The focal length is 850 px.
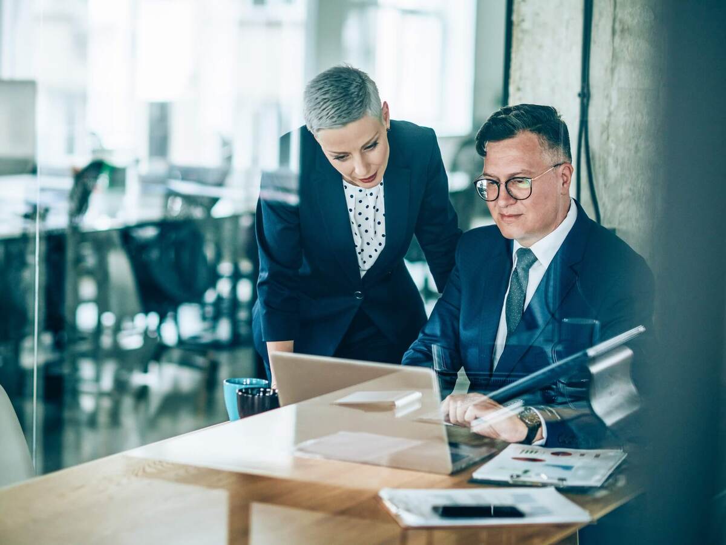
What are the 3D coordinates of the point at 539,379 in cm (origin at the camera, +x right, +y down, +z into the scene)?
(43, 26, 209)

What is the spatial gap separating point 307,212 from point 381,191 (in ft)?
0.70

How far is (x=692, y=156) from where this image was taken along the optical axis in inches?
35.4

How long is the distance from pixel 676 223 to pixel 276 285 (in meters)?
1.54

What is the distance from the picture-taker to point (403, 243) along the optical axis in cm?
225

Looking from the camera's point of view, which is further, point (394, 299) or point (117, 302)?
point (117, 302)

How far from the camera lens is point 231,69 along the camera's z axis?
2.90 m

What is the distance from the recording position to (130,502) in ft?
4.81

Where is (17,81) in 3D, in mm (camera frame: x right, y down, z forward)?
(-1198, -661, 2957)

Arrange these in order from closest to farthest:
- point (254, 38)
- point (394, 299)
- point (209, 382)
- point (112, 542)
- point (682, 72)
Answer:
1. point (682, 72)
2. point (112, 542)
3. point (394, 299)
4. point (254, 38)
5. point (209, 382)

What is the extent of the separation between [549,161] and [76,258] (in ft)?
6.20

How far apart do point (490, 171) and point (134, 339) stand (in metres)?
1.69

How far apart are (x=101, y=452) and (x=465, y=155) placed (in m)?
1.98

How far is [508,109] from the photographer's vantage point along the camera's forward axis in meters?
2.11

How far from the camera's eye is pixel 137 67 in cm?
294

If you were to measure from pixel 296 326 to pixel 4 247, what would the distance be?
134cm

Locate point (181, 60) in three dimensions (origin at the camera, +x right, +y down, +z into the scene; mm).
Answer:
(-624, -726, 2930)

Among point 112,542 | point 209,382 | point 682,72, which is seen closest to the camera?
point 682,72

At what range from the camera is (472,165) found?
214cm

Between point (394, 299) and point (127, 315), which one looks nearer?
point (394, 299)

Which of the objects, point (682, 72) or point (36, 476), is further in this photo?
point (36, 476)

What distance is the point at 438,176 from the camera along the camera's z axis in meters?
2.22

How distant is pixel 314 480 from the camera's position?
1.59 meters
